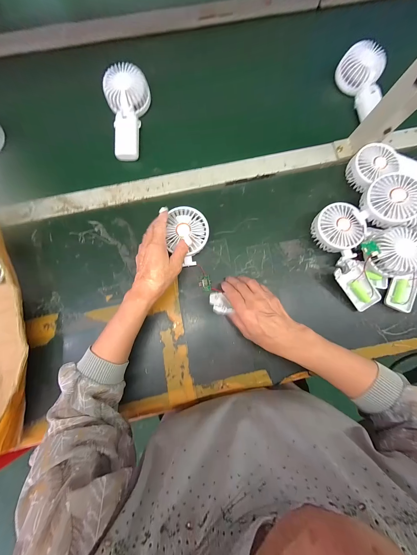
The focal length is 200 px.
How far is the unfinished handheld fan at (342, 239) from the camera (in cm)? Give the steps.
Endpoints: (325, 206), (378, 301)
True size ≈ 20.6 cm
Size in the image = √((378 − 325)² + (301 − 206)²) = 109 px
Distance = focal length × true size ÷ size in the image = 200 × 20.6 ÷ 109 = 37.8 cm
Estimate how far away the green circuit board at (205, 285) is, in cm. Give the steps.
Endpoints: (205, 276), (205, 291)
True size ≈ 3.0 cm
Size in the image = 291 − 276 = 15 px
Distance = focal length × true size ÷ size in the image = 200 × 3.0 ÷ 15 = 40.0 cm
